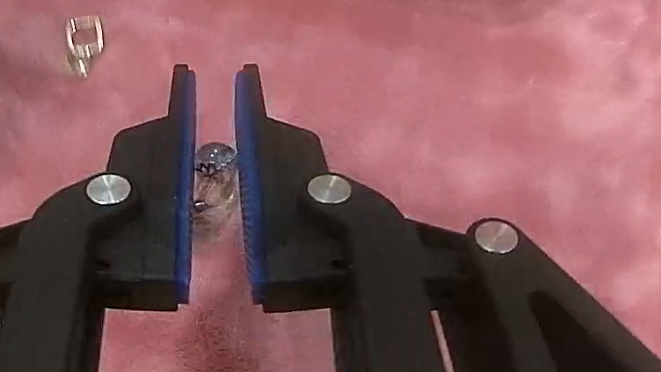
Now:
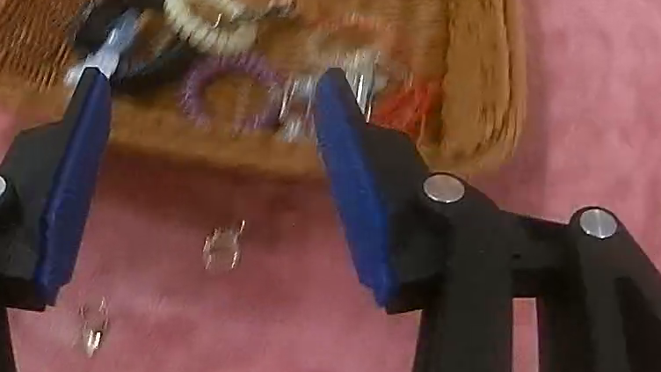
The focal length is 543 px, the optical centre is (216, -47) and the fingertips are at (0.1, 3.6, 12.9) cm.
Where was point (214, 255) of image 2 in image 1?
out of view
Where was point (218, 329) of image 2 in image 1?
[237, 50]
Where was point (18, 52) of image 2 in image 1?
out of view
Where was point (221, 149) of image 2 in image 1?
out of view
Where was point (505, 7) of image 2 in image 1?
out of view
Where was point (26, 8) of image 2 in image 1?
out of view
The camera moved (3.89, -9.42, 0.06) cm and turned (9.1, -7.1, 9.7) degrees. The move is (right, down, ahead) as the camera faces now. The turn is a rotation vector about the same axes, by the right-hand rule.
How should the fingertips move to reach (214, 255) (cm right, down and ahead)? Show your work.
Match in image 1: out of view, so can't triangulate
Depth: about 21.7 cm
Right of the camera: about -0.1 cm
Down from the camera: about 13.6 cm
From the fingertips = (right, down, depth) - fingertips = (-0.1, 13.6, 21.7) - (0.1, 3.6, 12.9) = (-0.2, 10.0, 8.8) cm
Between the fingers? no
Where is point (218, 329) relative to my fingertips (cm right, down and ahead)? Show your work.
Match in image 1: (237, 50)
Lens distortion: too large to triangulate
Depth: about 18.6 cm
Right of the camera: about 0.1 cm
Down from the camera: about 15.6 cm
From the fingertips = (right, down, depth) - fingertips = (0.1, 15.6, 18.6) - (0.1, 3.6, 12.9) = (0.0, 12.0, 5.7) cm
Between the fingers? no
